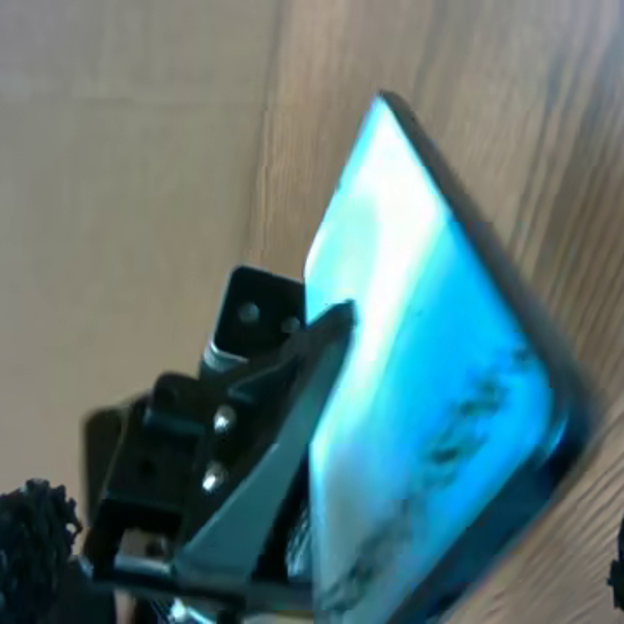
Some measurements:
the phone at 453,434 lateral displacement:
right by 1.8 cm
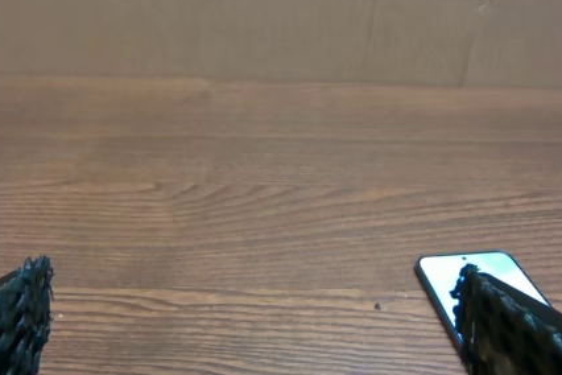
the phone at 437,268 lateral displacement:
right by 13.0 cm
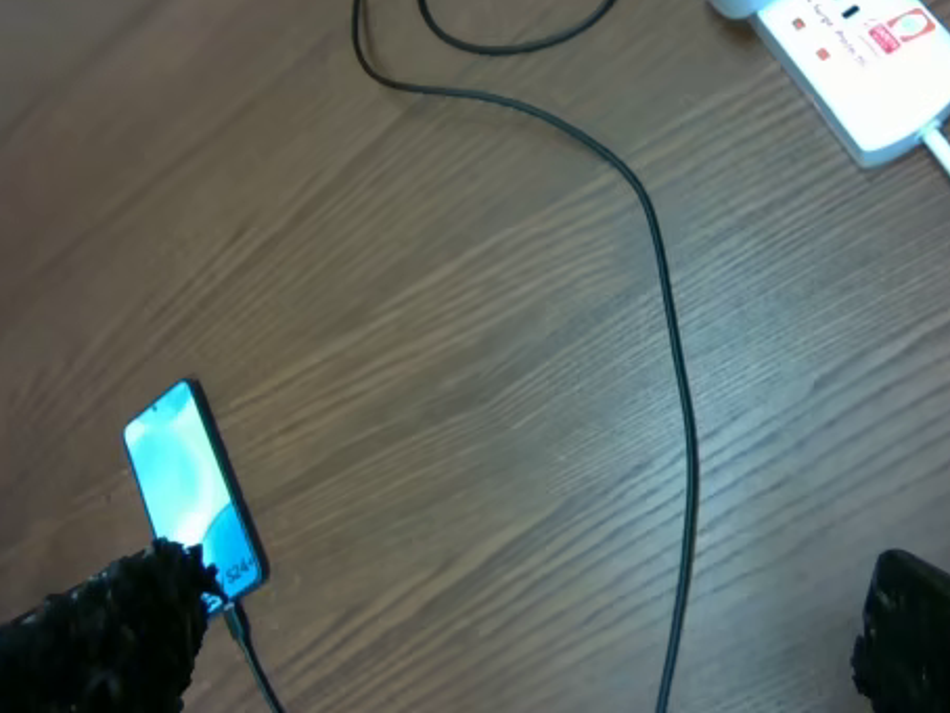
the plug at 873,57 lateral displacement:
right by 16.3 cm
